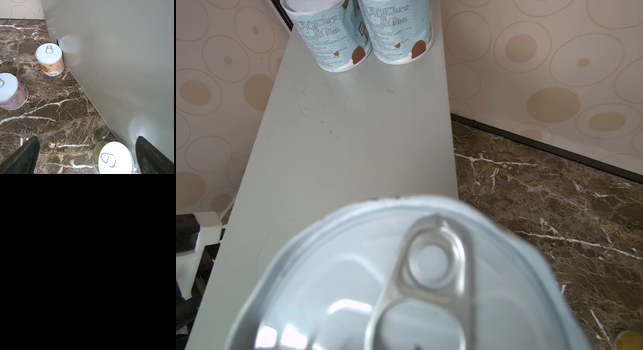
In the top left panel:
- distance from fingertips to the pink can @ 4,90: 0.243 m
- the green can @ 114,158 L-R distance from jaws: Right by 0.059 m
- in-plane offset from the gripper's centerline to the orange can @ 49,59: Left by 0.105 m / up by 0.028 m
